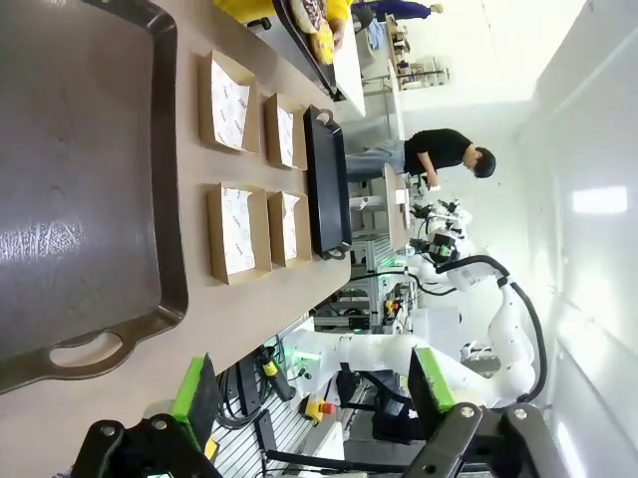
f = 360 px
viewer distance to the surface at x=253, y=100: 58.3 cm.
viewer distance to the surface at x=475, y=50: 388.2 cm.
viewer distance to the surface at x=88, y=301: 29.3 cm.
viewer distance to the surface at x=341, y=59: 135.6 cm.
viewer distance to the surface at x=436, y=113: 386.0 cm.
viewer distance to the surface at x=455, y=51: 398.3 cm.
